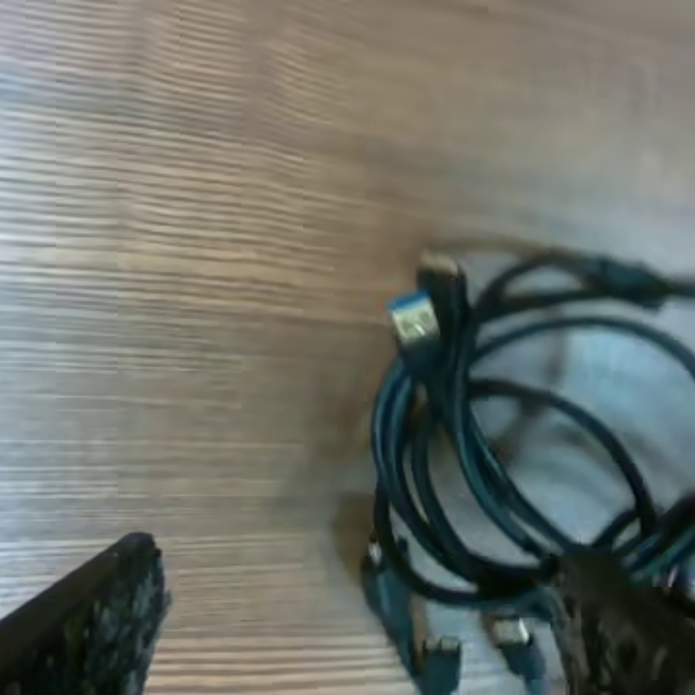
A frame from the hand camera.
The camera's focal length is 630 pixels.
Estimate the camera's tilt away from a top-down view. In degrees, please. 20 deg
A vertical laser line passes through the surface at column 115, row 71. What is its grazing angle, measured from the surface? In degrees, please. 90 deg
